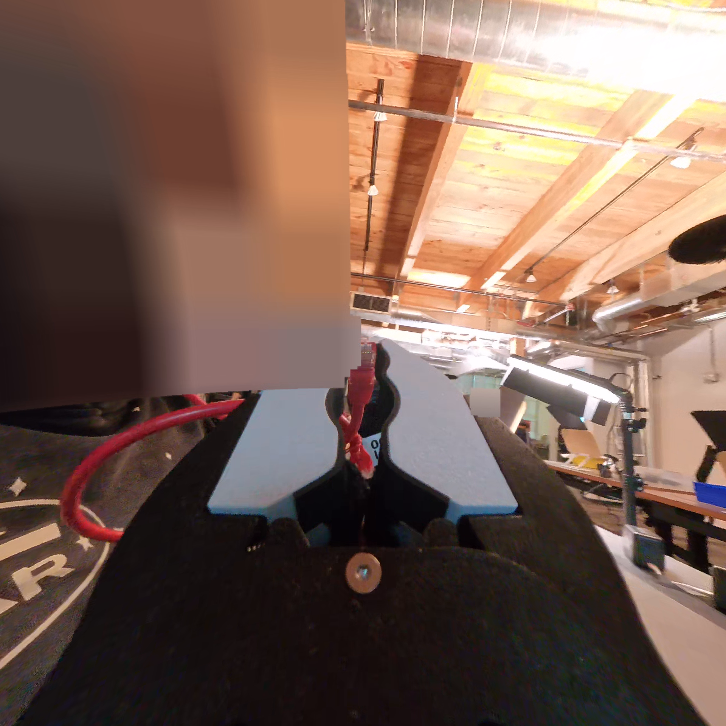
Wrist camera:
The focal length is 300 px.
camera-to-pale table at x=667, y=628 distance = 0.4m.
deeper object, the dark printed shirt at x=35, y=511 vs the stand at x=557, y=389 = The stand.
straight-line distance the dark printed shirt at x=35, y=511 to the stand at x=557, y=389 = 1.0m.
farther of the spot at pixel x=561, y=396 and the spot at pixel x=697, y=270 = The spot at pixel x=697, y=270.
